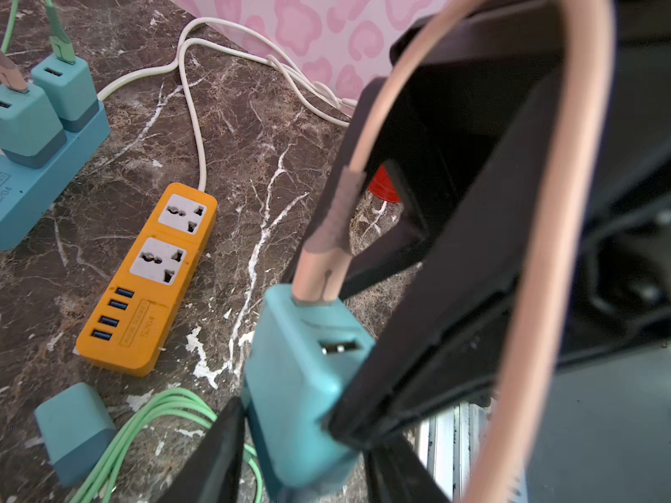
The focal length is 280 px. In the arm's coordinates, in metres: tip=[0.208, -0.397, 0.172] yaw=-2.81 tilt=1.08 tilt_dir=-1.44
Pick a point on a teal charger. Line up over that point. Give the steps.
Teal charger: pixel (292, 391)
Where the gripper would land: (304, 409)
Error right in the image ≈ -0.015 m
Error up in the image ≈ 0.001 m
Image right, in the arm's axes = (cos(yaw), sin(yaw)) = (cos(-2.81), sin(-2.81)) = (-0.946, -0.326)
Image up, in the arm's axes = (-sin(yaw), cos(yaw)) = (0.326, -0.946)
Move = error right * image right + error up * image up = -0.015 * (-0.946, -0.326) + 0.001 * (0.326, -0.946) = (0.015, 0.004) m
Goal = tip + move = (0.208, -0.397) + (0.015, 0.004) = (0.223, -0.393) m
Length of the move = sqrt(0.015^2 + 0.004^2) = 0.016 m
Lined up before moving (within 0.02 m)? 0.016 < 0.02, so yes
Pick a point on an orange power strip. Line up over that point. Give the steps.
Orange power strip: pixel (146, 282)
Where the gripper would land: (304, 409)
Error right in the image ≈ -0.084 m
Error up in the image ≈ 0.093 m
Image right, in the arm's axes = (cos(yaw), sin(yaw)) = (cos(-2.81), sin(-2.81)) = (-0.946, -0.326)
Image up, in the arm's axes = (-sin(yaw), cos(yaw)) = (0.326, -0.946)
Move = error right * image right + error up * image up = -0.084 * (-0.946, -0.326) + 0.093 * (0.326, -0.946) = (0.110, -0.061) m
Goal = tip + move = (0.208, -0.397) + (0.110, -0.061) = (0.318, -0.458) m
Length of the move = sqrt(0.110^2 + (-0.061)^2) = 0.126 m
Lined up before moving (within 0.02 m)? 0.126 >= 0.02, so no
